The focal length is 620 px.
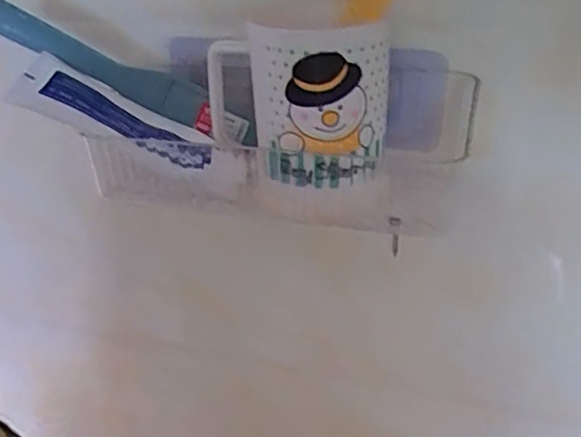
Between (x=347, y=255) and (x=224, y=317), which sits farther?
(x=224, y=317)

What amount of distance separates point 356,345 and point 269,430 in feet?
0.46

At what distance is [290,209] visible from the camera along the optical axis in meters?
0.38

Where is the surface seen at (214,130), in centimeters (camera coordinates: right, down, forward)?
(-5.0, -5.8, 40.8)

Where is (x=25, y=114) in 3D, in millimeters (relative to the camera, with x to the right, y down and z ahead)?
(-215, -84, 502)

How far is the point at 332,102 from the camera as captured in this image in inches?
13.47

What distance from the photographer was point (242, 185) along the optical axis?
378 mm

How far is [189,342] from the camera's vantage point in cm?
58.8

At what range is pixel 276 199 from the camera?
1.236ft

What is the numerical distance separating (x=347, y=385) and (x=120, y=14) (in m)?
0.36

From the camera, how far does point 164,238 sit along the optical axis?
53.9 cm

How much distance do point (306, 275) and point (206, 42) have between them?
7.82 inches

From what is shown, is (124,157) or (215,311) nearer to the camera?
(124,157)

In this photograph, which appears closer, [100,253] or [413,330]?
[413,330]

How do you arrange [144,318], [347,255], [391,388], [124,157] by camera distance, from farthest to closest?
[144,318]
[391,388]
[347,255]
[124,157]

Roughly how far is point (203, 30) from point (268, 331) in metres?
0.26

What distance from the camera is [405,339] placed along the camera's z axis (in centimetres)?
50.7

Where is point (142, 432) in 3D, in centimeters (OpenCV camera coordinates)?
(-15.0, 21.8, 63.0)

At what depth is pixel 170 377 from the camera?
609 millimetres

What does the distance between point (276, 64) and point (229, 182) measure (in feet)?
0.26

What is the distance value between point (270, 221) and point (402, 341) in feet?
0.48

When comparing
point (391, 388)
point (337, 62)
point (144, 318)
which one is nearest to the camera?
point (337, 62)

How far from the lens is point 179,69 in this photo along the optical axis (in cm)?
46.1
